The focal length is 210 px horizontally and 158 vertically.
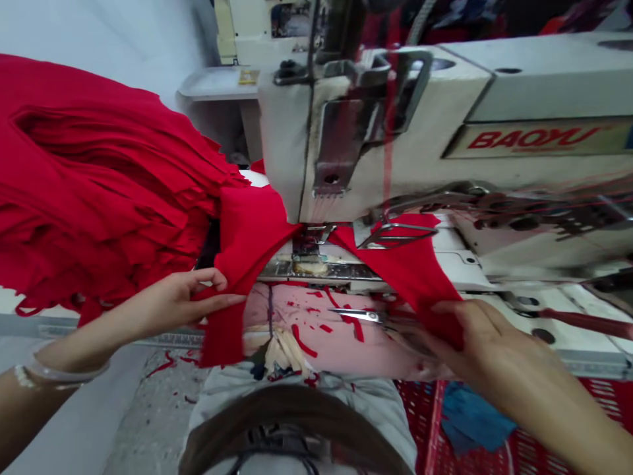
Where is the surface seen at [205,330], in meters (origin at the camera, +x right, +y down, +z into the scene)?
(-0.109, 0.124, 0.183)

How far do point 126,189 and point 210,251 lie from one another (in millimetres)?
202

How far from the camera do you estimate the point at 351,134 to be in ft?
0.328

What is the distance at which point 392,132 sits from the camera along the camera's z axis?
99 mm

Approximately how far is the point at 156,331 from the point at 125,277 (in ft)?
0.575

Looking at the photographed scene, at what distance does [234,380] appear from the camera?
13.78 inches

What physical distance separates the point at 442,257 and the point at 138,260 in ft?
1.342

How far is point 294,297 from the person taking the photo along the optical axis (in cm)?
31.0

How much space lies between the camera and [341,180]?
12.5 centimetres

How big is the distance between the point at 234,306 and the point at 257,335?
3.57 inches

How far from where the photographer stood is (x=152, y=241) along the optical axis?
10.25 inches

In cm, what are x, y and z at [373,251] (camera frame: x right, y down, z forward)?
(6.2, 2.2, 25.8)

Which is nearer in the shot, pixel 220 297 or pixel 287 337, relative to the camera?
pixel 220 297

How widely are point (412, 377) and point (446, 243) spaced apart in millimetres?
243

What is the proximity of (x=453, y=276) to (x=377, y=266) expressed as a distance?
8.2cm

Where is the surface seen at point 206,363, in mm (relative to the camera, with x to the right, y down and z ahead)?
(-102, 157, 172)

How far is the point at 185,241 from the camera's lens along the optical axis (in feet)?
1.067

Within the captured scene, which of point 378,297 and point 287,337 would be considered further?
point 378,297

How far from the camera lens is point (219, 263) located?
25.7 cm

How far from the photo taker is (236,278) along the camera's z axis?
0.746 feet

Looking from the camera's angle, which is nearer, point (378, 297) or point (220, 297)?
point (220, 297)
